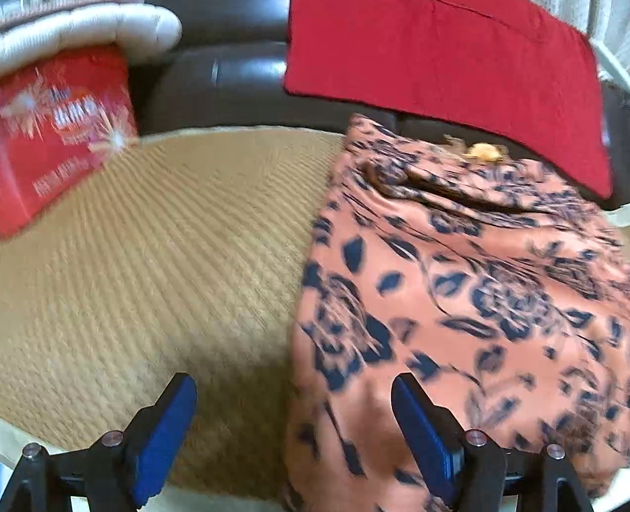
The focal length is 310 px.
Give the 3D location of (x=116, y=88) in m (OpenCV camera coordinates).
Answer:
(-0.296, -0.275, 0.344)

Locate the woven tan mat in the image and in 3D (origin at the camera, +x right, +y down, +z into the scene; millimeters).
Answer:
[120, 278], at (-128, 11, 170)

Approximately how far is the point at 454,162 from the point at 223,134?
0.317m

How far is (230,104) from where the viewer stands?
0.460 m

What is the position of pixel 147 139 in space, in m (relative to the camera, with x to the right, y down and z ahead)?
(-0.272, -0.205, 0.426)

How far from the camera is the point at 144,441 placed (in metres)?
0.060

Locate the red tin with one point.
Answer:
[40, 149]

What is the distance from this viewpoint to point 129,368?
12.7 cm

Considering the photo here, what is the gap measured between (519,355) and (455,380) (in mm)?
58

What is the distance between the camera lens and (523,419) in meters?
0.125

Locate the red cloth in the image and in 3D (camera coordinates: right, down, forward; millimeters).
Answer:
(437,54), at (239, -394, 457)

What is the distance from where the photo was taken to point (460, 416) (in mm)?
128

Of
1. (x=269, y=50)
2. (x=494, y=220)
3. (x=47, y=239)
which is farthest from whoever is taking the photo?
(x=269, y=50)

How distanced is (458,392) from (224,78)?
1.761 ft

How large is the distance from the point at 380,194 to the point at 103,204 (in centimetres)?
26.3

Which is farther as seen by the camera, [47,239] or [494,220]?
[494,220]

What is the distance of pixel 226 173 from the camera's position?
0.936 feet

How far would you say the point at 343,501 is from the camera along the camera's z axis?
0.102 metres

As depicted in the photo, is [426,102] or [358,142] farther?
[426,102]

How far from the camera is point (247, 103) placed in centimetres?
46.2

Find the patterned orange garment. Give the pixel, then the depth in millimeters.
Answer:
(467, 312), 179 millimeters
